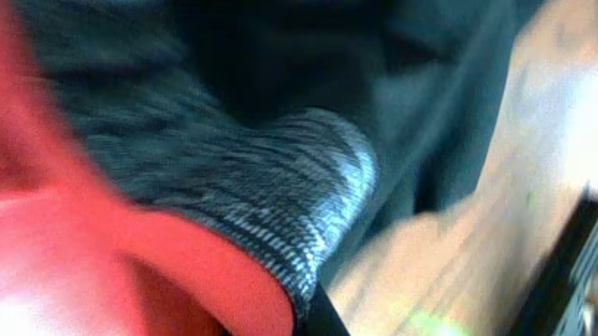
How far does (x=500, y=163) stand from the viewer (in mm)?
326

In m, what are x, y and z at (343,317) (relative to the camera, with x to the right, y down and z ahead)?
(0.021, 0.071, 0.233)

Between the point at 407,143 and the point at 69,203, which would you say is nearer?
the point at 69,203

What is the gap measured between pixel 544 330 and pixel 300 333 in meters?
0.40

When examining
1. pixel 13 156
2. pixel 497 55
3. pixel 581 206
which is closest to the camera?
pixel 13 156

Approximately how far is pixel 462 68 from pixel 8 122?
0.659 feet

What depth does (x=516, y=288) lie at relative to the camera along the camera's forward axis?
0.40 meters

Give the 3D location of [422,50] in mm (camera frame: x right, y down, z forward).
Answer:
(54, -52, 208)

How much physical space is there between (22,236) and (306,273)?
0.232 ft

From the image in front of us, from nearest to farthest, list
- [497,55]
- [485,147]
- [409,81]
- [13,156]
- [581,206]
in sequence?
[13,156] → [409,81] → [497,55] → [485,147] → [581,206]

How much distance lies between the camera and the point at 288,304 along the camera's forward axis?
0.08 metres

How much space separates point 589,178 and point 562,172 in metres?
0.10

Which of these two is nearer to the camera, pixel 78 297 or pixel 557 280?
pixel 78 297

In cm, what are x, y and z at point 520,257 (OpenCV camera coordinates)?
(17.7, 7.1, 39.3)

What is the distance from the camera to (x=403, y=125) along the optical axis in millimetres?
206

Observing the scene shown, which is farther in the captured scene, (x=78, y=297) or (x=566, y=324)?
(x=566, y=324)

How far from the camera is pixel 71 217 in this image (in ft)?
0.38

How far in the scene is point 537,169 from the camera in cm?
37.9

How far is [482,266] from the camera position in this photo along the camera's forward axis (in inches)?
13.43

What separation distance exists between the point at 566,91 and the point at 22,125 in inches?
15.96

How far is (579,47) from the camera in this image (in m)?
0.40

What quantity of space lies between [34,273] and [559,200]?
1.437 ft

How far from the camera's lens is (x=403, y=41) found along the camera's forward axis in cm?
19.8
